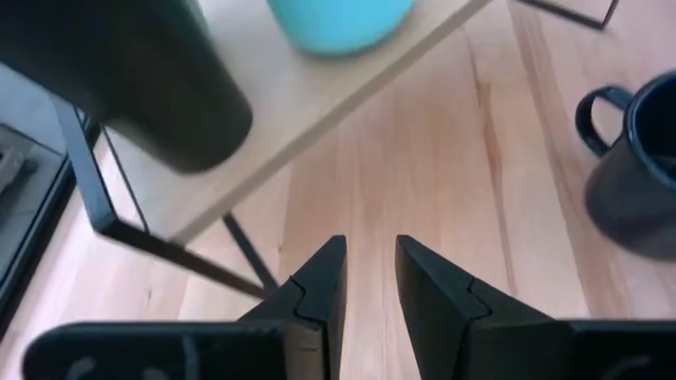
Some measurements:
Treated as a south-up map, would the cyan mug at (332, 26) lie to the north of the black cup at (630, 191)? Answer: no
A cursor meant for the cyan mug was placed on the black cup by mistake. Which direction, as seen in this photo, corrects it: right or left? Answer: left
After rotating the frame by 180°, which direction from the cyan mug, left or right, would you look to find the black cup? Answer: left
